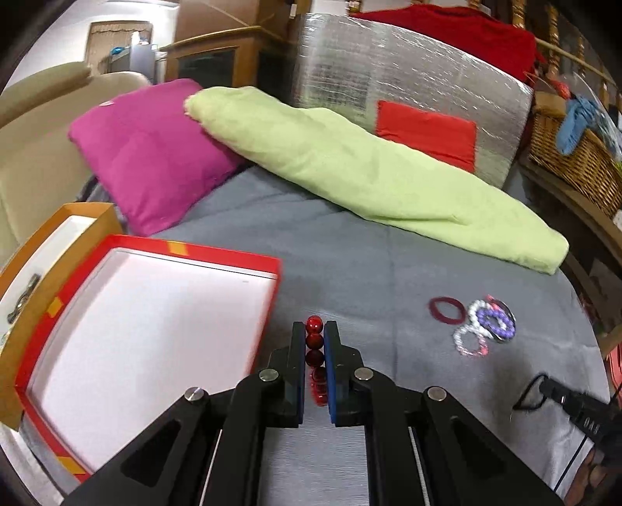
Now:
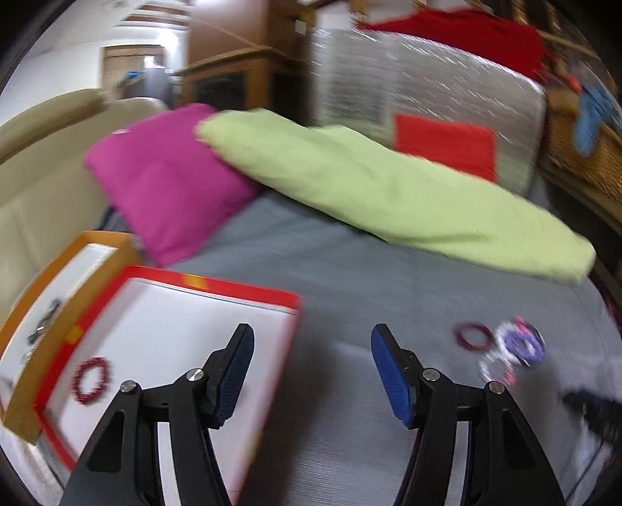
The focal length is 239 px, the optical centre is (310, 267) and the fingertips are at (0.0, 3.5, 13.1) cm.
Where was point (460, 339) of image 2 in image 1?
[434, 311]
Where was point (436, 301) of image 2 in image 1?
[409, 276]
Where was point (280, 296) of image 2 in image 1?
[261, 261]
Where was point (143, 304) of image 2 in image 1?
[124, 273]
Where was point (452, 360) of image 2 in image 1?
[426, 330]
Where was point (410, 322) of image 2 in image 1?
[384, 293]
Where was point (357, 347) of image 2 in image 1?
[332, 312]
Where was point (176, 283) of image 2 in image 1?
[158, 252]
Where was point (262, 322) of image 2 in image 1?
[243, 286]
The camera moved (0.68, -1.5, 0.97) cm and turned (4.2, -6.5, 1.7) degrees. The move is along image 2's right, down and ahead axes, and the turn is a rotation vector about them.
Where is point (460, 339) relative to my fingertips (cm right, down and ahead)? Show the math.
Same point in image 1: (434, 311)
Lens distortion: too large to triangulate
Depth by eye ≈ 22.1 cm
Right of the camera ≈ 16.9 cm
Down from the camera ≈ 8.1 cm
Offset = (right, down, depth) - fingertips = (16.9, 8.1, 22.1) - (0.0, 3.5, 13.1) = (16.9, 4.6, 9.0) cm
Between the fingers? no
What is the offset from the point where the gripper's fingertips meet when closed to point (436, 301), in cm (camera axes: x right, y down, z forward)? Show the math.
Same point in image 1: (409, 276)
Lens distortion: too large to triangulate
Depth by eye ≈ 27.0 cm
Right of the camera ≈ 15.9 cm
Down from the camera ≈ 4.3 cm
Offset = (right, down, depth) - fingertips = (15.9, 4.3, 27.0) - (0.0, 3.5, 13.1) = (15.9, 0.8, 13.9) cm
Between the fingers? no
